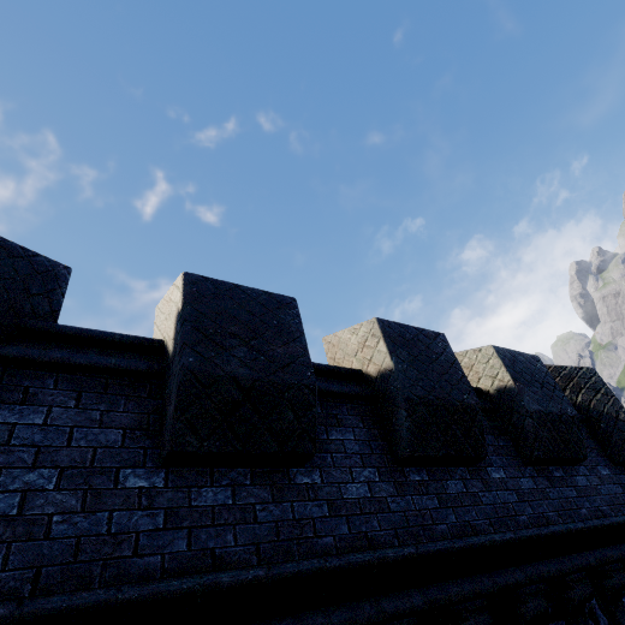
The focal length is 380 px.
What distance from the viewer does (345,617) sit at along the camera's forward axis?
3.16m

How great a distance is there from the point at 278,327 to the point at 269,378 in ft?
2.15

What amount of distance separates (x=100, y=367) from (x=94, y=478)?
91 cm

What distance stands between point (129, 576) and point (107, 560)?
0.59 feet

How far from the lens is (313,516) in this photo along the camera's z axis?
138 inches

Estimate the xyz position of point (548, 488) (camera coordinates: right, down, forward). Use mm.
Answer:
(3363, 2522, 5572)

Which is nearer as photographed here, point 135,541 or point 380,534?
point 135,541

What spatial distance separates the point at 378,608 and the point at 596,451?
581cm

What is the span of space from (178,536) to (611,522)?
623cm

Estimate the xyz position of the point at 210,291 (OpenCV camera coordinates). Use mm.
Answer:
(-1036, -206, 3891)

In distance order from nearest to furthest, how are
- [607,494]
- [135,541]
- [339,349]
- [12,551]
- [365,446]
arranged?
[12,551], [135,541], [365,446], [339,349], [607,494]

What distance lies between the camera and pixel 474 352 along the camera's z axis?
666cm

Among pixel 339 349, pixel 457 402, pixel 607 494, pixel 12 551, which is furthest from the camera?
pixel 607 494

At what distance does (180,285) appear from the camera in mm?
3787

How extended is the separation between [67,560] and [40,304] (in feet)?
7.36

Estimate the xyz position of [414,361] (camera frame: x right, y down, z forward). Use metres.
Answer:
(1.29, 0.63, 4.94)

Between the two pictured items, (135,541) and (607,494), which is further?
(607,494)

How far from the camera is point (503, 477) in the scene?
17.1 ft

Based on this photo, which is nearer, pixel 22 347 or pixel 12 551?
pixel 12 551

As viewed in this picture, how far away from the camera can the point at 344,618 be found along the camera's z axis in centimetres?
315

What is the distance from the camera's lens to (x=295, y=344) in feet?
13.2

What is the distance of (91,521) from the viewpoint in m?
2.65

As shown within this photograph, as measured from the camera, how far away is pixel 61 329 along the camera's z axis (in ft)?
11.2
